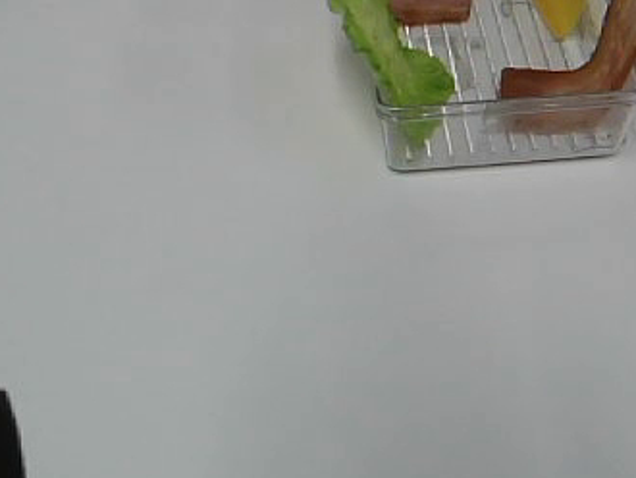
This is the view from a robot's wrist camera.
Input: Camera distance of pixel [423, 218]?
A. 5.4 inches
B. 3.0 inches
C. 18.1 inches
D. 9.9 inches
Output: C
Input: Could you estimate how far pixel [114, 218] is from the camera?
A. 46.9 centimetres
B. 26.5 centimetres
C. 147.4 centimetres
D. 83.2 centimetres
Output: A
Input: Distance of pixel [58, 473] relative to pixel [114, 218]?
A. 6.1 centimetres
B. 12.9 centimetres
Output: B
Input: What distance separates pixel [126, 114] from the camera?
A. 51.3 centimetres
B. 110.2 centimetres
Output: A
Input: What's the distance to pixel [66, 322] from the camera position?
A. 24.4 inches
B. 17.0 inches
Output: B
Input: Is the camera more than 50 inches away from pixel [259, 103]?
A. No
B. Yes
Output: A
